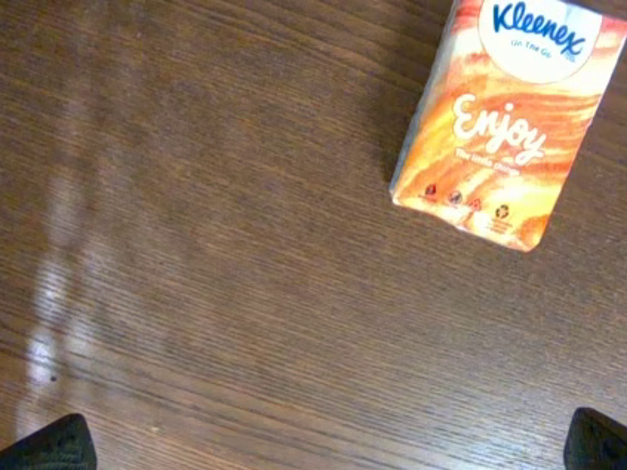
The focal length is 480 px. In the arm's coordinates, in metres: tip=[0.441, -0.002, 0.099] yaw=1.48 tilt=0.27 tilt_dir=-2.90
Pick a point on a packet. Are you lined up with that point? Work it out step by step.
Packet: pixel (528, 52)
Where the gripper would land: (354, 298)
Offset right in the image ~ 0.052 m
Offset up in the image ~ 0.087 m
Image right, in the arm's axes = (cos(yaw), sin(yaw)) = (cos(1.48), sin(1.48)) = (0.091, 0.996)
Image up, in the arm's axes = (-sin(yaw), cos(yaw)) = (-0.996, 0.091)
Move = offset right * image right + offset up * image up = 0.052 * (0.091, 0.996) + 0.087 * (-0.996, 0.091) = (-0.082, 0.060) m
New position = tip + move = (0.441, -0.002) + (-0.082, 0.060) = (0.359, 0.058) m
Length of the move = sqrt((-0.082)**2 + 0.060**2) = 0.102 m
Lined up (within 0.02 m)? 0.102 >= 0.02, so no
